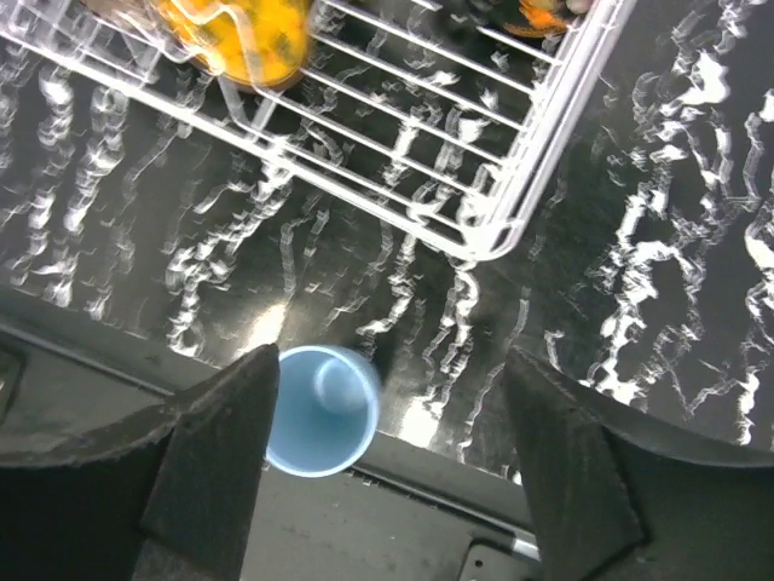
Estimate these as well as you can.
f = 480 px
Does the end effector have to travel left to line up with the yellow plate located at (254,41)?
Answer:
yes
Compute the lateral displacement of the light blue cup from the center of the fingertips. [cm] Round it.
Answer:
left by 5 centimetres
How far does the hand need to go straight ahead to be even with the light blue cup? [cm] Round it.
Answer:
~9 centimetres
